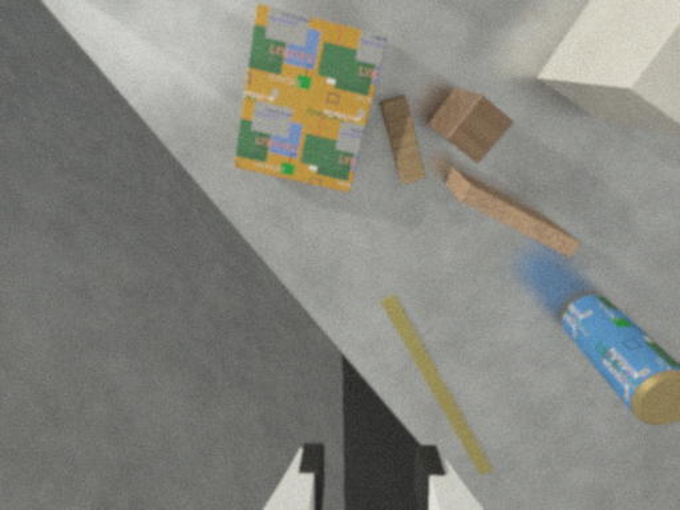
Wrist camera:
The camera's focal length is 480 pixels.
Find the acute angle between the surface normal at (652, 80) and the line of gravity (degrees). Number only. 0
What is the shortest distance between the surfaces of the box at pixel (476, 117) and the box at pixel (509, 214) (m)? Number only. 0.020
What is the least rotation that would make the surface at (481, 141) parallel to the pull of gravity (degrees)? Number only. 90
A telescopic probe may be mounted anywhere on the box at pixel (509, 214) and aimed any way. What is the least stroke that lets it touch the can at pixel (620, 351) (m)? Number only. 0.087
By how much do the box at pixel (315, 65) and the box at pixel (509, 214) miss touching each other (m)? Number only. 0.085
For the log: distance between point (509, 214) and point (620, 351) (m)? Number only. 0.154
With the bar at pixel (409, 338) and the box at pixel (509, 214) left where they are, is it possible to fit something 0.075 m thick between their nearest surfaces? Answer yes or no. yes
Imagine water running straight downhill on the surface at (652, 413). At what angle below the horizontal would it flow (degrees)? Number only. 1
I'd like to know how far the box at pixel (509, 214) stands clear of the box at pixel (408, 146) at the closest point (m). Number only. 0.022
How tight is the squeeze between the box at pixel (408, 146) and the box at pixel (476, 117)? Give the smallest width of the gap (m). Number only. 0.013
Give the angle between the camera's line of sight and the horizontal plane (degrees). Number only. 67
